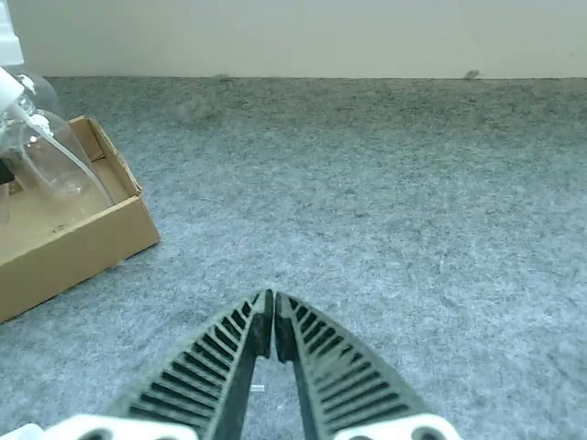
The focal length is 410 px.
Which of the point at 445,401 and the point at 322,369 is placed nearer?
the point at 322,369

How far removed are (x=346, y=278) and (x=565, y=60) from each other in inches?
11.96

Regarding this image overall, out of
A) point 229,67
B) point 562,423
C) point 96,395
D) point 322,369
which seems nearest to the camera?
point 322,369

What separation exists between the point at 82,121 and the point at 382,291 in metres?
0.29

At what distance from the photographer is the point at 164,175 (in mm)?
348

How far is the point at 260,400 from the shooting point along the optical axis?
7.95 inches

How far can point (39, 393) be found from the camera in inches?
8.54

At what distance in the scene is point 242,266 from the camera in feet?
0.87

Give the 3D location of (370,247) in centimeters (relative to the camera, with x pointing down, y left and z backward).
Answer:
(1.7, -4.2, -26.4)

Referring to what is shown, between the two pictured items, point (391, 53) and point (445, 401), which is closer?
point (445, 401)

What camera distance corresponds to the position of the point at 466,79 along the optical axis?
40.4cm

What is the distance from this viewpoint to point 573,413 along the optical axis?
0.18m

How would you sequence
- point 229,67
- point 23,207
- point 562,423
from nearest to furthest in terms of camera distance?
1. point 562,423
2. point 23,207
3. point 229,67

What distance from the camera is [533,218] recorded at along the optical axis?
26.5 cm

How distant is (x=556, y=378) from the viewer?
19.3 cm

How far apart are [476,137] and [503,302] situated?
0.528 feet

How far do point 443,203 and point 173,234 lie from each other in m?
0.19

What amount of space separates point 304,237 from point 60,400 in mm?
162

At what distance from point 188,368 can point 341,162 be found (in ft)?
0.85

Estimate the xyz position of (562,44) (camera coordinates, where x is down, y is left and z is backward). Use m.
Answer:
(-0.156, -0.228, -0.365)

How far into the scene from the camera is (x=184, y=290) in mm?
256

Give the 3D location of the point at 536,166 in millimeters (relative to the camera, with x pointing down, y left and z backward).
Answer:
(-39, -168, -301)
